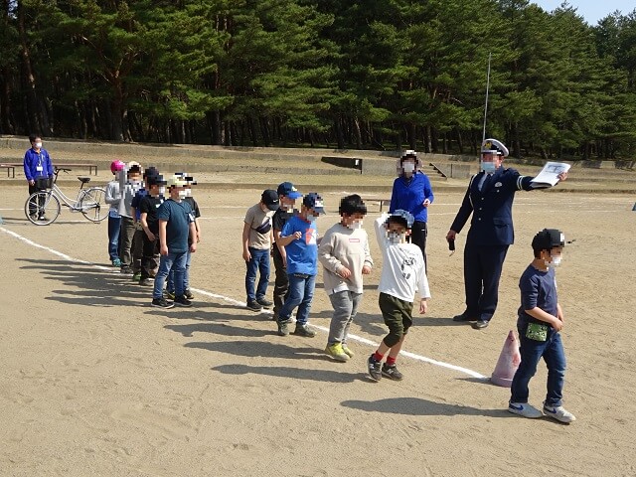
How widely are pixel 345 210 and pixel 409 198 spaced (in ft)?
10.6

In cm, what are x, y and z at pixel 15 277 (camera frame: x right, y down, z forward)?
(-426, 55, 981)

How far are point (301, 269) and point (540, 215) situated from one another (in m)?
18.3

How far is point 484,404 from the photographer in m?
5.85

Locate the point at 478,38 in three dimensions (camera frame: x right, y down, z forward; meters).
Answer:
(11.82, -14.75, 51.31)

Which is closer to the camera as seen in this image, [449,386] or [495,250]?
[449,386]

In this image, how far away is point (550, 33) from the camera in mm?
59750

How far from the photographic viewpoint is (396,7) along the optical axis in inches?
1871

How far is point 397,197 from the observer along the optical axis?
31.5ft

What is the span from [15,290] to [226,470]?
5.74m

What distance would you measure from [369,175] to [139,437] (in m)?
34.0

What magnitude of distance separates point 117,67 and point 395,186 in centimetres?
2946

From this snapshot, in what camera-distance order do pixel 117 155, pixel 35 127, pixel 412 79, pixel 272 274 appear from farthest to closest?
pixel 412 79 → pixel 35 127 → pixel 117 155 → pixel 272 274

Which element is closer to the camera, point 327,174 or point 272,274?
point 272,274

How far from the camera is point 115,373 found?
20.0 feet

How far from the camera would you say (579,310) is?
31.4ft

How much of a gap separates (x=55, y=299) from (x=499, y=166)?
5.72 metres

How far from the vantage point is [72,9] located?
3816 cm

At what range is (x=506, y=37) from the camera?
185ft

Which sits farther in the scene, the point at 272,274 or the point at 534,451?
the point at 272,274

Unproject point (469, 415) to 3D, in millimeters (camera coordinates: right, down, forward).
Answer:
(1213, 1420, 5578)

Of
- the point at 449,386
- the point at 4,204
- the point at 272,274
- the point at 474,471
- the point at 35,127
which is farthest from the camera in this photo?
the point at 35,127

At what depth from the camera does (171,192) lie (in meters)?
8.52
